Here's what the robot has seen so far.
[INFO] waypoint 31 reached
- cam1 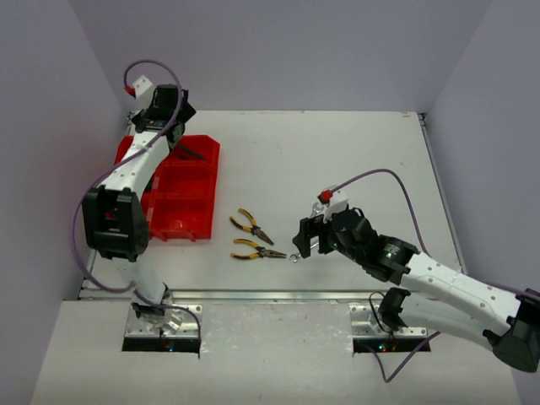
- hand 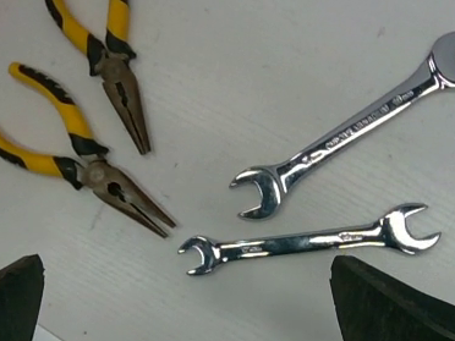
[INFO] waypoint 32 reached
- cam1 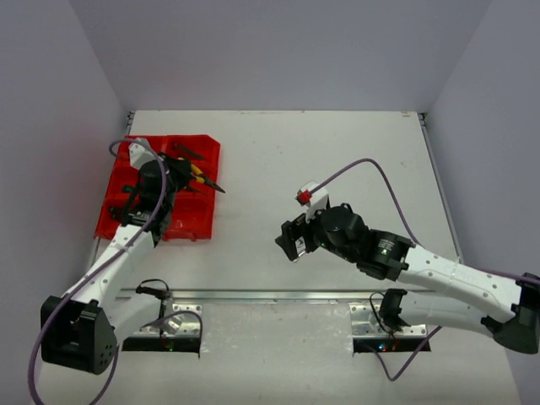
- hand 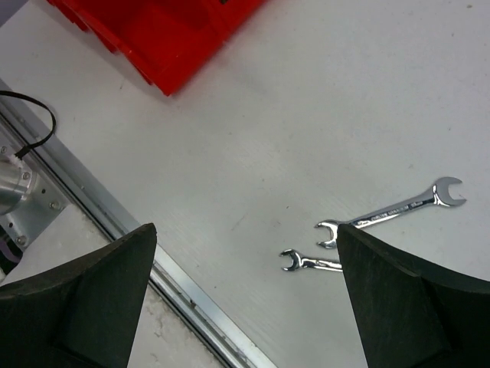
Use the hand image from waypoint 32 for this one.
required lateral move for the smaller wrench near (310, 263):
Right.
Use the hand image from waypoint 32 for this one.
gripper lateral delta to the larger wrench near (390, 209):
Right by 16.1 cm.
